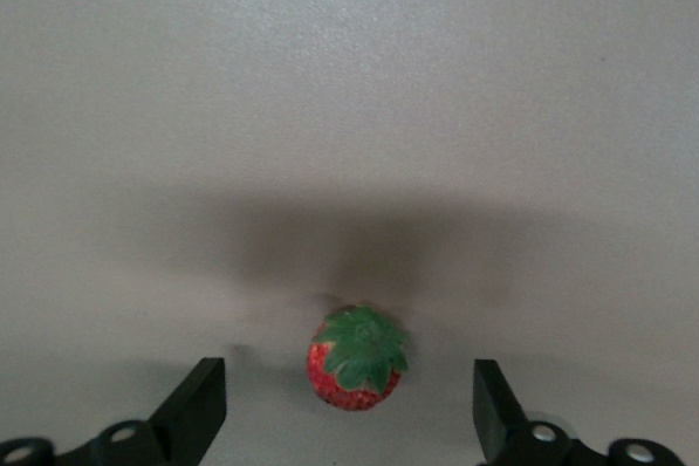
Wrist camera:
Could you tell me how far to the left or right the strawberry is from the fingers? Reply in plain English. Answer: Close to 4mm to the right.
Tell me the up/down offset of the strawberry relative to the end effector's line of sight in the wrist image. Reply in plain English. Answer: Roughly 14mm up.
